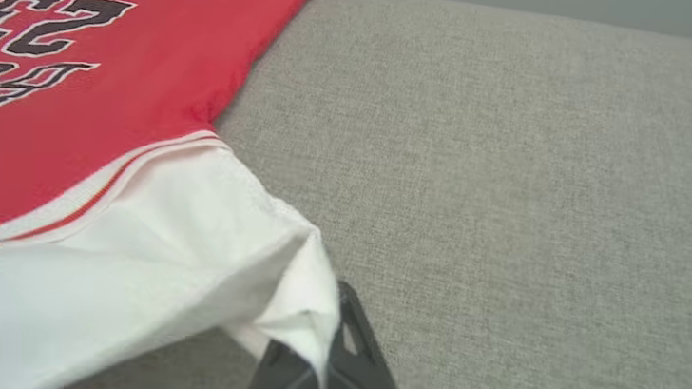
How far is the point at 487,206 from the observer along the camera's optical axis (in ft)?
0.682

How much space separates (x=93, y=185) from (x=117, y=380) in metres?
0.076

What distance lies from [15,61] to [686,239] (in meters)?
0.344

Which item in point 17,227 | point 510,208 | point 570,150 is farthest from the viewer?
point 570,150

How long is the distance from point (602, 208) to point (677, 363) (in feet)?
0.232

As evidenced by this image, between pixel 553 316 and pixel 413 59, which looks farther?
pixel 413 59

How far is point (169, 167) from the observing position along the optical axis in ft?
0.577

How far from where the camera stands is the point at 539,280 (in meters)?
0.185

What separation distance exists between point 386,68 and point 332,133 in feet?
0.221

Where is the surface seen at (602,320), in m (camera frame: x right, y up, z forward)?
(0.094, -0.047, 0.176)

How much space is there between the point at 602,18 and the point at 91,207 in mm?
564

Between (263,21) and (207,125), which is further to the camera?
(263,21)

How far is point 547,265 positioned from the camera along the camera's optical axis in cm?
18.9

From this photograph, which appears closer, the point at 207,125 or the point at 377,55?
the point at 207,125

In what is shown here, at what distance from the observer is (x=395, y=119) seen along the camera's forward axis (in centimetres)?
24.4

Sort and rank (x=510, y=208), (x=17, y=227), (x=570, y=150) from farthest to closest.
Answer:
1. (x=570, y=150)
2. (x=510, y=208)
3. (x=17, y=227)

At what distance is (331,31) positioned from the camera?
30.6 centimetres

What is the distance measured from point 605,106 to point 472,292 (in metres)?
0.154

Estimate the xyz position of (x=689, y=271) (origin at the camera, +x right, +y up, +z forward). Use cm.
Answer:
(13.8, -3.1, 19.5)

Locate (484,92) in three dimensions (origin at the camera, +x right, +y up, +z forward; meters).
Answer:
(0.074, 0.054, 0.268)

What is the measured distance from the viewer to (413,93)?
0.261 metres

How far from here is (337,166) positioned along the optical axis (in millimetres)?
217

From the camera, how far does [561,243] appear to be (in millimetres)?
198
